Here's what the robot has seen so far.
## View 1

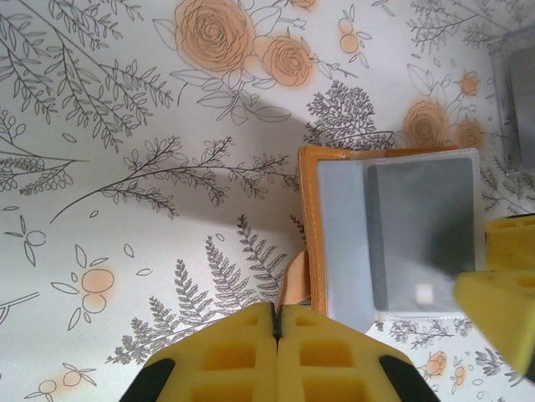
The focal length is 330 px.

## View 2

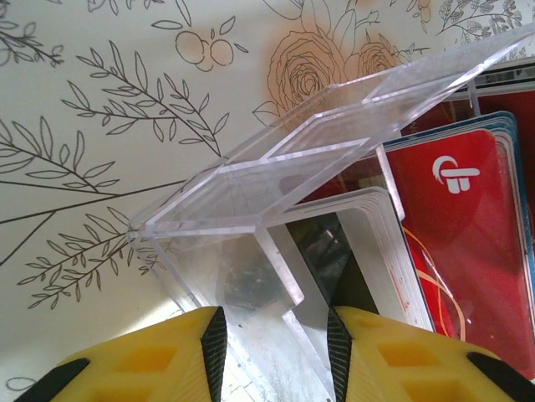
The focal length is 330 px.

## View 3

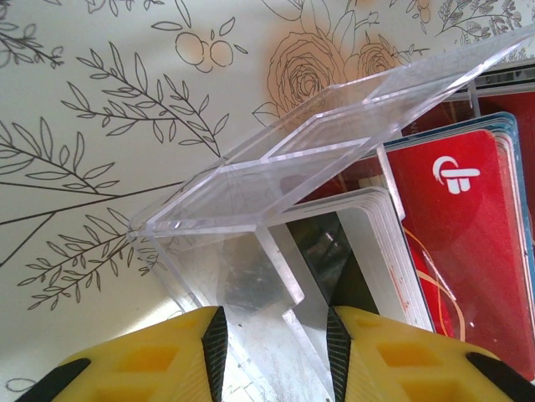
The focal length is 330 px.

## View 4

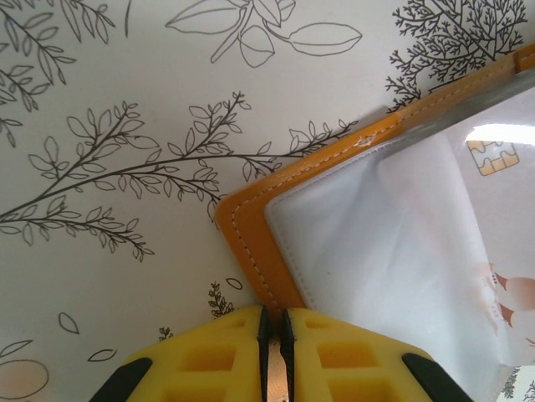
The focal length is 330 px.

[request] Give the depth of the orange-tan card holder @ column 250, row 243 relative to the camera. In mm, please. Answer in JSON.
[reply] {"result_mm": 88}
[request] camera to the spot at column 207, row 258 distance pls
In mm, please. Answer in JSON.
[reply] {"result_mm": 88}
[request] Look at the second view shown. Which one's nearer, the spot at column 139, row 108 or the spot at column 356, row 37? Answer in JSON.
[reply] {"result": "spot at column 139, row 108"}
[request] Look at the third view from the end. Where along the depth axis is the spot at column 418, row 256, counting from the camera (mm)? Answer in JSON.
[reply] {"result_mm": 93}
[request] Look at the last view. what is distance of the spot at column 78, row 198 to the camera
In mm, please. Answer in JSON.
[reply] {"result_mm": 78}
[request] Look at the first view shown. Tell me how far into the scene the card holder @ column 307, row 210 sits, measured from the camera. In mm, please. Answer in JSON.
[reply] {"result_mm": 130}
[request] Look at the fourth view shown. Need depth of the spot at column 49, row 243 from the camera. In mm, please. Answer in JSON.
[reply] {"result_mm": 78}
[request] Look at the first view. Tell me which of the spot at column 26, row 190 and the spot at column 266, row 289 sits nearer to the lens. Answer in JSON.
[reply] {"result": "spot at column 26, row 190"}
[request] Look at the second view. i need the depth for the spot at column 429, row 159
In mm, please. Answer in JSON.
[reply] {"result_mm": 77}
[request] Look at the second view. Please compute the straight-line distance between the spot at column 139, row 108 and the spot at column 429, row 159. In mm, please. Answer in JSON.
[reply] {"result_mm": 78}
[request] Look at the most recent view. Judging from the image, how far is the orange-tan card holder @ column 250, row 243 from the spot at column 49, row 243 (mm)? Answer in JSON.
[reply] {"result_mm": 49}
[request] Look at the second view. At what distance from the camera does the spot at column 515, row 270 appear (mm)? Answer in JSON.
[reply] {"result_mm": 86}
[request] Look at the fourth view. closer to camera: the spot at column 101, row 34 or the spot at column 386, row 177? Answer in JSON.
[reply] {"result": "spot at column 101, row 34"}
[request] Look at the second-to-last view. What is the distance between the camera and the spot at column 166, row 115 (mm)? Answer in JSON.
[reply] {"result_mm": 96}
